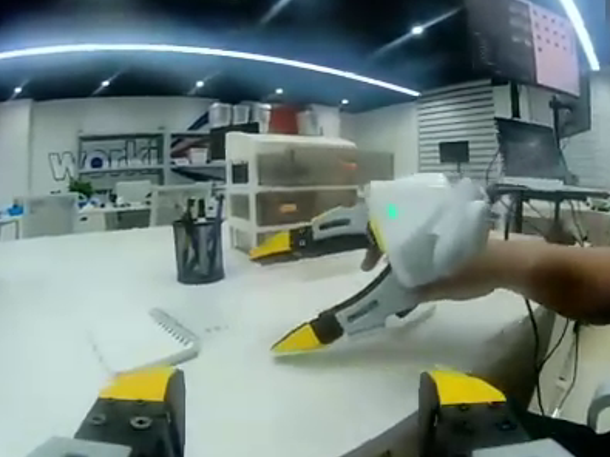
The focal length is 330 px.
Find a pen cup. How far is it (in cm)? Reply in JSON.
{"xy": [199, 247], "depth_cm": 48.6}
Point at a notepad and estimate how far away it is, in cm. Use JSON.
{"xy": [145, 334], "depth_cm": 28.3}
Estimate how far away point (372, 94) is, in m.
5.777
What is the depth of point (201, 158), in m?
4.962
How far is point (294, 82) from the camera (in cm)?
517.6
